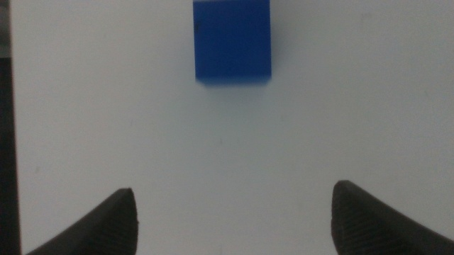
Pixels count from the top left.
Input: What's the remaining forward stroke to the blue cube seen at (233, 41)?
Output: Around 0.118m
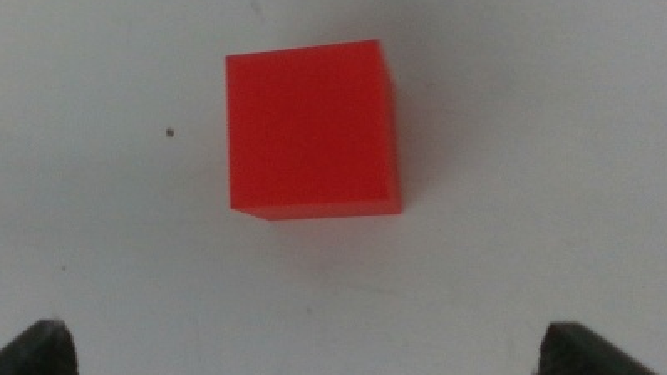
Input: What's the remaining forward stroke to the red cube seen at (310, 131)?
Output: Around 0.115m
